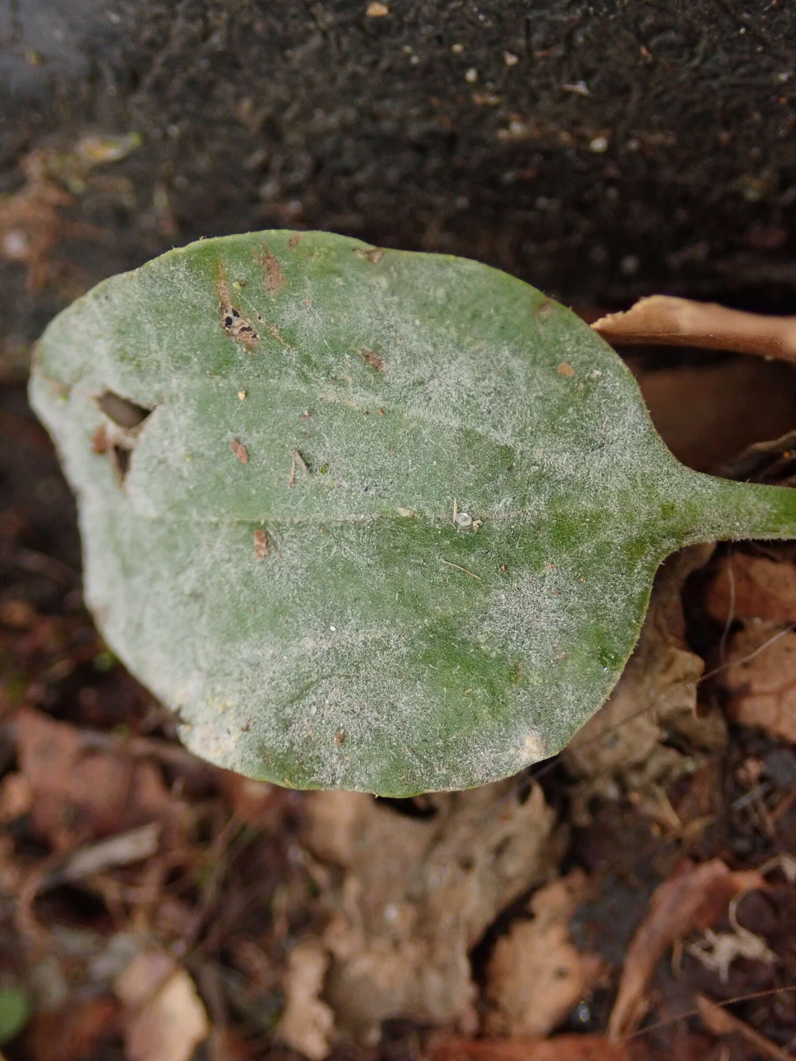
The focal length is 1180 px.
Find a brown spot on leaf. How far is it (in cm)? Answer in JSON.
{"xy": [235, 316], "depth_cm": 13.9}
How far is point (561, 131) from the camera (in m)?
0.157
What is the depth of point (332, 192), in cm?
17.1
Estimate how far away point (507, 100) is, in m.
0.156
